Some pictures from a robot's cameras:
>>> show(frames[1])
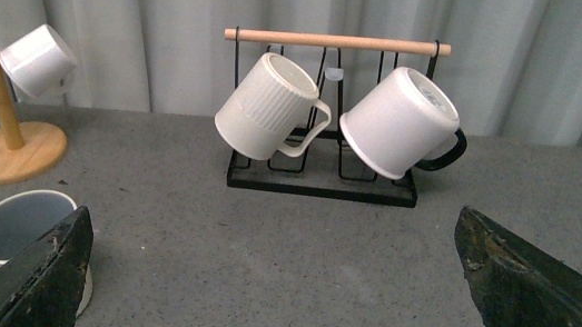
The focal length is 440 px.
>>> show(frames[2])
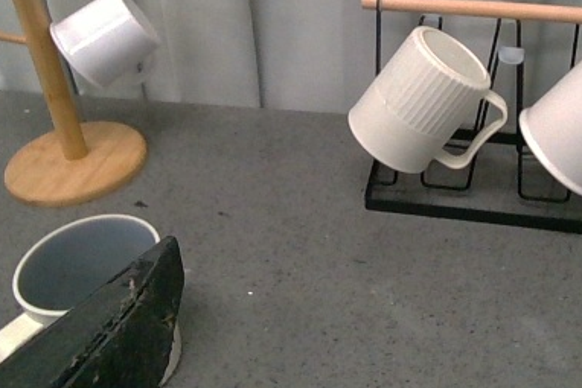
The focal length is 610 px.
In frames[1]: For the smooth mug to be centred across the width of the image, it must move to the left.
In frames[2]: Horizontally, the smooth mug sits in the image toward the left.
